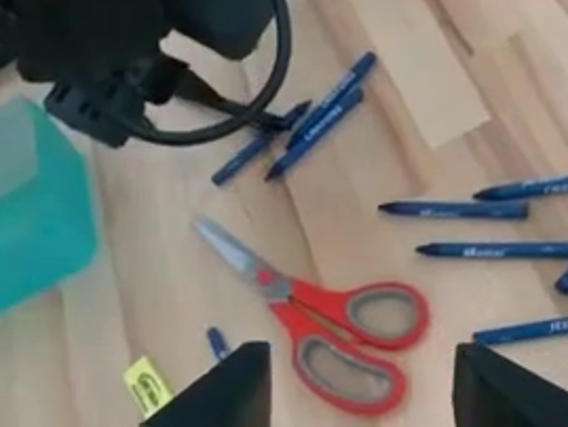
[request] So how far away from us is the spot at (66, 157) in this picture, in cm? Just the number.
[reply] 51.4
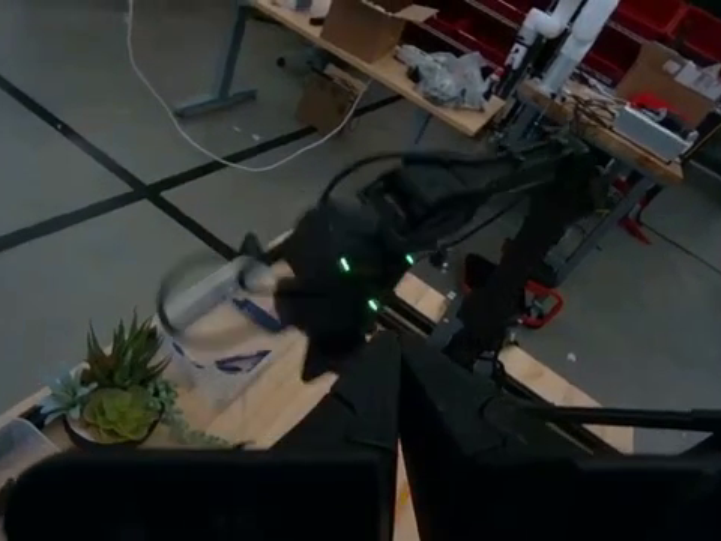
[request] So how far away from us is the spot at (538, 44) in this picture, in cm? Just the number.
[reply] 214.8
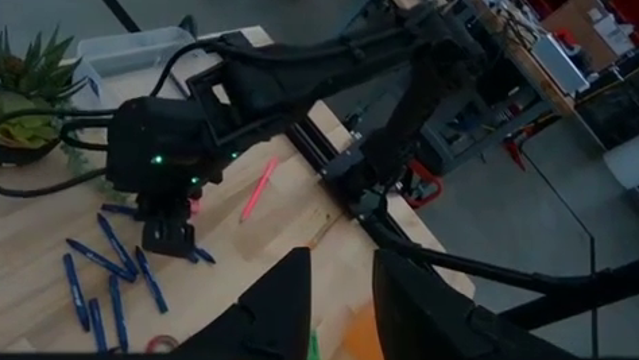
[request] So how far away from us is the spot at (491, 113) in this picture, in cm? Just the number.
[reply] 300.5
